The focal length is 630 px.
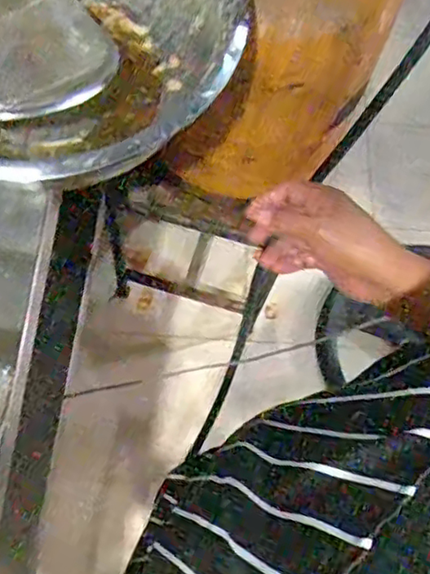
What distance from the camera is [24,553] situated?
1.14 m

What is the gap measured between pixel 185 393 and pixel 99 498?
0.27 metres

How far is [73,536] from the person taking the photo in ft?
3.92

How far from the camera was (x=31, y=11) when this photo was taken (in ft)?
1.65

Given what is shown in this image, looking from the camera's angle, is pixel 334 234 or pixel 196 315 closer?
pixel 334 234

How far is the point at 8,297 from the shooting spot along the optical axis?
0.53 m

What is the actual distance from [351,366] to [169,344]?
0.37 meters

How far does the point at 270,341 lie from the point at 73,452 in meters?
0.47

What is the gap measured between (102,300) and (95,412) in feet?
0.74

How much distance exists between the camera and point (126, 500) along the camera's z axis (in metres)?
1.26

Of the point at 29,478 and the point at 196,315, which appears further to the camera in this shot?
the point at 196,315

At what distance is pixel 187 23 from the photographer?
0.60 metres

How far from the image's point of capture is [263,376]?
4.151ft

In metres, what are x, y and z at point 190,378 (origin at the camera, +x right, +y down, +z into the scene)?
(-0.050, 0.182, 1.259)

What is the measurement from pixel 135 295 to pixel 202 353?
0.19 meters

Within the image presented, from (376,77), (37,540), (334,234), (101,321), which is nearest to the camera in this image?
(334,234)

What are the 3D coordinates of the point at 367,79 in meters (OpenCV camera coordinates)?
(0.169, -0.231, 0.716)

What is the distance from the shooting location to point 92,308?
4.195 ft

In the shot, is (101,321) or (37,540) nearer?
(37,540)

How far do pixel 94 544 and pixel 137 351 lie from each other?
0.38m

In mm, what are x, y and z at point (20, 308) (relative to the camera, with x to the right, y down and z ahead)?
(-167, 19, 536)

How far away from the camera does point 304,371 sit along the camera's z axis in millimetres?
1256

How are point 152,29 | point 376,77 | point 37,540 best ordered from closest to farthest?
point 152,29
point 376,77
point 37,540
